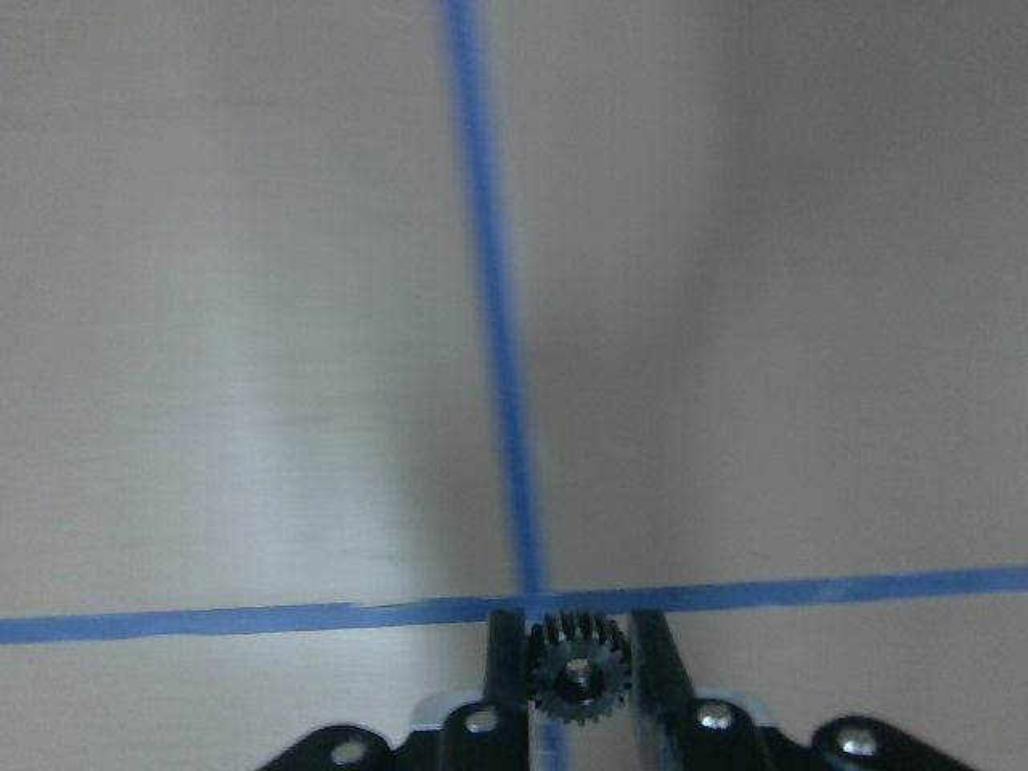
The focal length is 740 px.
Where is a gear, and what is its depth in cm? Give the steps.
Location: (580, 665)
Opposite edges: (530, 668), (630, 668)
Size in the image = 630 - 530 = 100 px
Real size ~ 1.8 cm
Distance = focal length * real size / size in the image = 740 * 1.8 / 100 = 13.3 cm
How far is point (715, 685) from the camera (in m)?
0.277
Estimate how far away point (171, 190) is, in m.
0.240
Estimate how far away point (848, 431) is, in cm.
25.6
